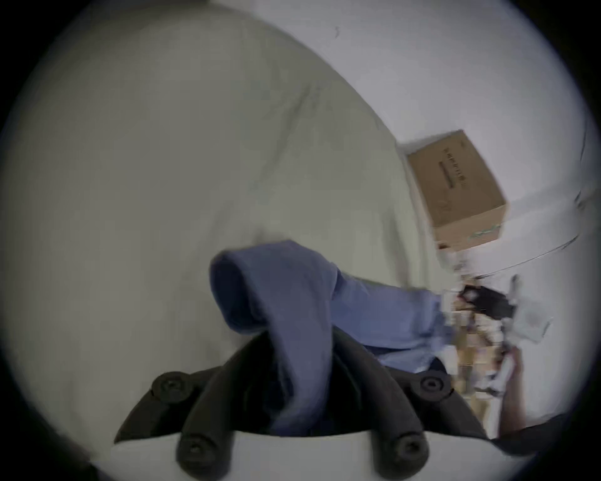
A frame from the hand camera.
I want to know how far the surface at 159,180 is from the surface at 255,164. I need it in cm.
Approx. 9 centimeters.
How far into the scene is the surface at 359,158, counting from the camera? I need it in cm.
Approx. 34 centimeters.
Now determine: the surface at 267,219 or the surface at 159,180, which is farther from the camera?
The surface at 267,219.
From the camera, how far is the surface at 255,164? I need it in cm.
Approx. 16 centimeters.
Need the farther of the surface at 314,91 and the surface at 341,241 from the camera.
The surface at 314,91.
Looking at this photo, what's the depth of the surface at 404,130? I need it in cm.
Approx. 87 centimeters.
